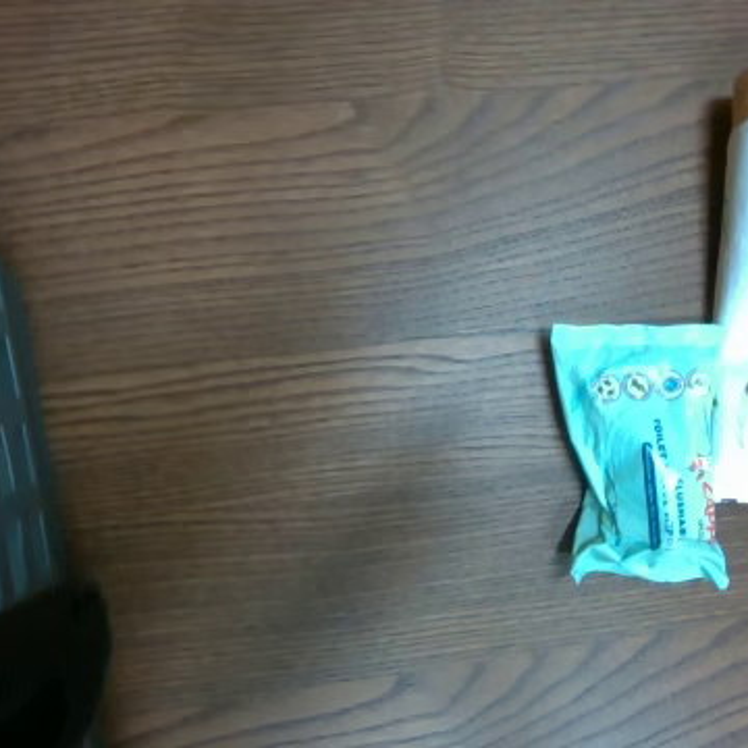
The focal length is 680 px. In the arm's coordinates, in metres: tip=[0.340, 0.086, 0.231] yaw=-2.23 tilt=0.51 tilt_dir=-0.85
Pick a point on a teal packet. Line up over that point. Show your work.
Teal packet: pixel (636, 370)
Spot straight below the gripper: (400, 464)
Error right in the image ~ 0.112 m
Error up in the image ~ 0.046 m
Image right, in the arm's axes = (cos(yaw), sin(yaw)) = (cos(-2.23), sin(-2.23)) = (-0.612, -0.790)
Image up, in the arm's axes = (-sin(yaw), cos(yaw)) = (0.790, -0.612)
Move = error right * image right + error up * image up = 0.112 * (-0.612, -0.790) + 0.046 * (0.790, -0.612) = (-0.032, -0.117) m
Goal = tip + move = (0.340, 0.086) + (-0.032, -0.117) = (0.308, -0.031) m
Distance to move = sqrt((-0.032)**2 + (-0.117)**2) = 0.121 m
Already lined up (within 0.02 m)? 0.121 >= 0.02, so no
